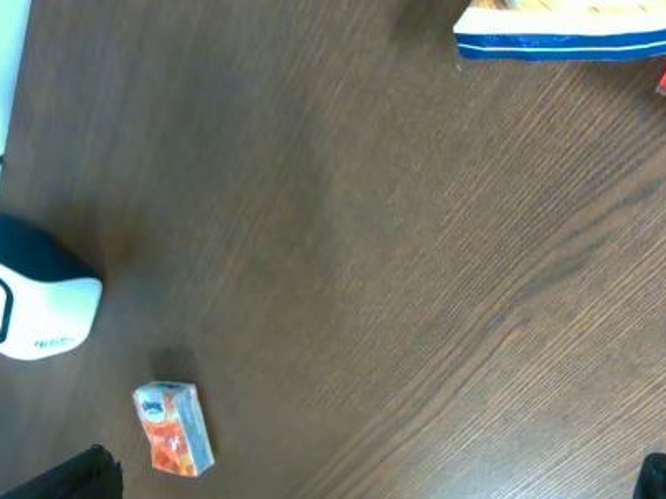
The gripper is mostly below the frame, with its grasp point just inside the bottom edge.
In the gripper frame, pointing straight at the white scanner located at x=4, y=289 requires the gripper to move down.
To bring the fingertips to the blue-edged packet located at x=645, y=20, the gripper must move 10 cm to the right, 8 cm up and 15 cm forward.
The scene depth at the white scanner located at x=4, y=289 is 41 cm.
